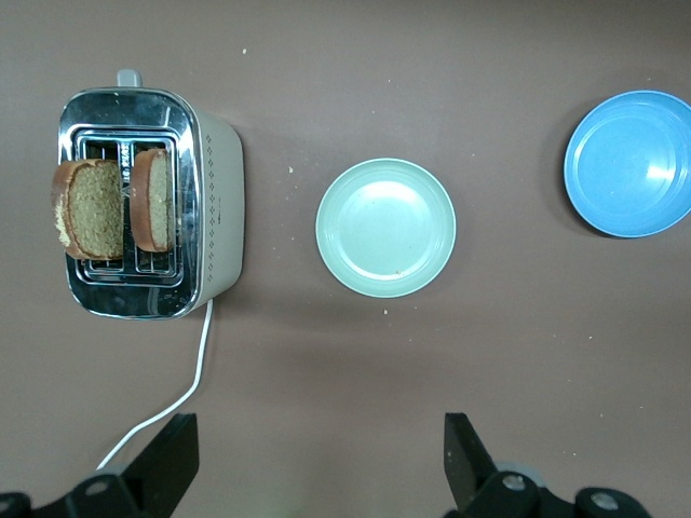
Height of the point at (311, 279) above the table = 0 millimeters
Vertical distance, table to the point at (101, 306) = 180 millimeters
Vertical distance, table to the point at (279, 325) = 0 millimeters
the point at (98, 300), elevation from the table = 180 millimeters
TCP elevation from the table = 467 millimeters
